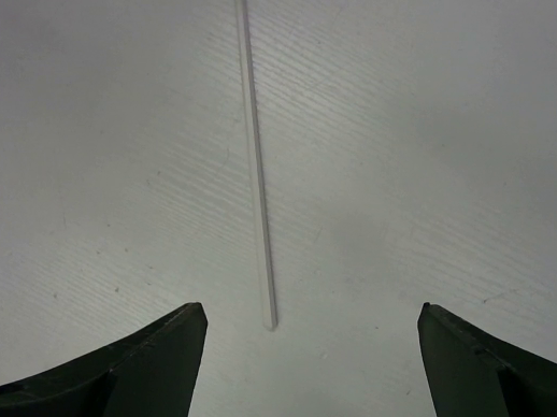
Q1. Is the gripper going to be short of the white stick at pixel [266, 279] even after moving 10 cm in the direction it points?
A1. No

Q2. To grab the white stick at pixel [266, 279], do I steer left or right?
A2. The white stick at pixel [266, 279]? left.

